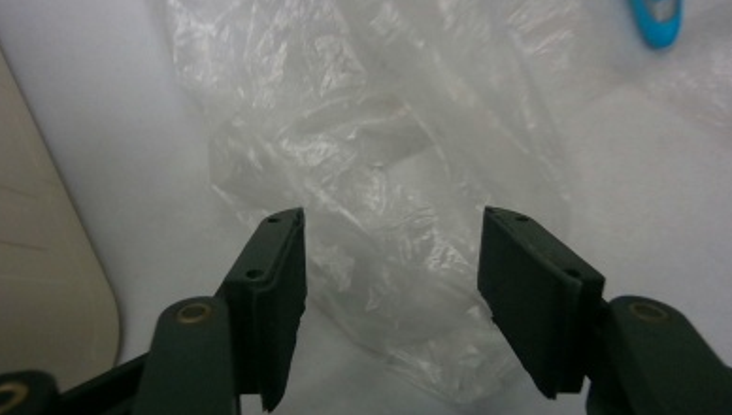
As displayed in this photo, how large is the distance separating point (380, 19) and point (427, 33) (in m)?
0.017

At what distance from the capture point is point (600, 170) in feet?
0.429

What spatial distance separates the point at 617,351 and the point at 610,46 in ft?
0.380

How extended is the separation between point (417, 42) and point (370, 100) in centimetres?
2.6

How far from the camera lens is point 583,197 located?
0.425ft

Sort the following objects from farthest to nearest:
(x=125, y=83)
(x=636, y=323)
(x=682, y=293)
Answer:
(x=125, y=83), (x=682, y=293), (x=636, y=323)

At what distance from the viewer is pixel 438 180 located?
0.133 metres

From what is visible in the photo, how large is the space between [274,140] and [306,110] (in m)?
0.015

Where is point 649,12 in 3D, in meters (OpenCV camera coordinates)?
(0.095, -0.065, 0.138)

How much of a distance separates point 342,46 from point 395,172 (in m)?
0.049

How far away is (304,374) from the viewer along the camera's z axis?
12.5cm

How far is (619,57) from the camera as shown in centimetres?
13.7

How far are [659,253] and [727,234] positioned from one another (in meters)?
0.021

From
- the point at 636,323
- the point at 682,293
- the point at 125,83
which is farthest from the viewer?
the point at 125,83

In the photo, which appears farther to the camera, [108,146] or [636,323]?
[108,146]

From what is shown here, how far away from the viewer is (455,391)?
0.121m

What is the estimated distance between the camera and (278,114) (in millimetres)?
140

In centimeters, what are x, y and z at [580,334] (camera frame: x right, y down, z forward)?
(3.7, 2.2, 7.1)

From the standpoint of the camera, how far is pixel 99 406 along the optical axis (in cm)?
5.9

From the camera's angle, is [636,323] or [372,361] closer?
[636,323]

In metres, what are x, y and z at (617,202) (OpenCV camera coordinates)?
(0.079, -0.001, 0.129)

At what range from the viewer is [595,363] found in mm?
70
